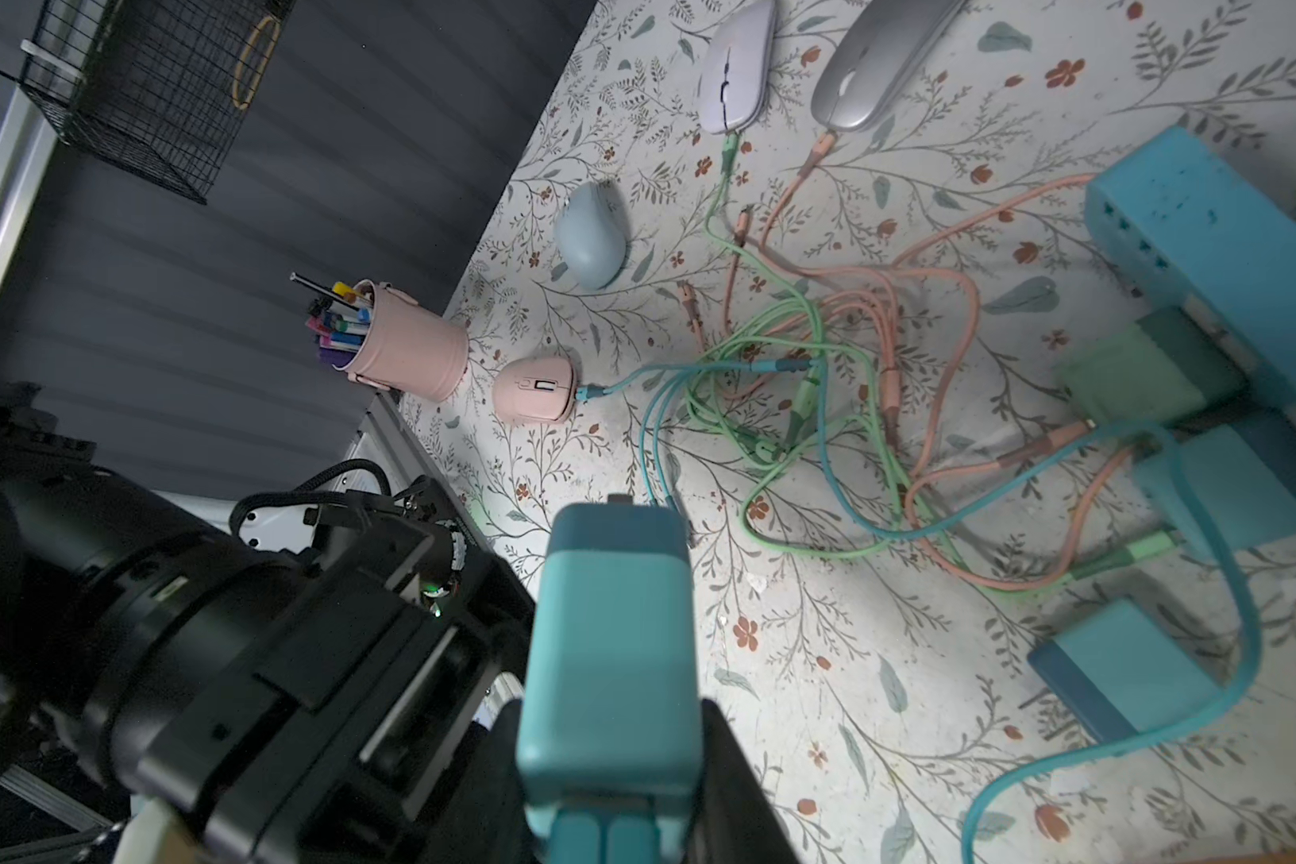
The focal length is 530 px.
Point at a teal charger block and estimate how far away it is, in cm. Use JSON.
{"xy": [608, 621], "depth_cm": 9.0}
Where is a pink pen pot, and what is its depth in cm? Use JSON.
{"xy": [415, 349], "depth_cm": 57.2}
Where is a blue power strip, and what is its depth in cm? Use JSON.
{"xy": [1239, 275], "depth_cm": 19.7}
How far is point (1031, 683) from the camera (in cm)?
24.7
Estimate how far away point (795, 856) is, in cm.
6.2
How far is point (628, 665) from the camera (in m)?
0.084
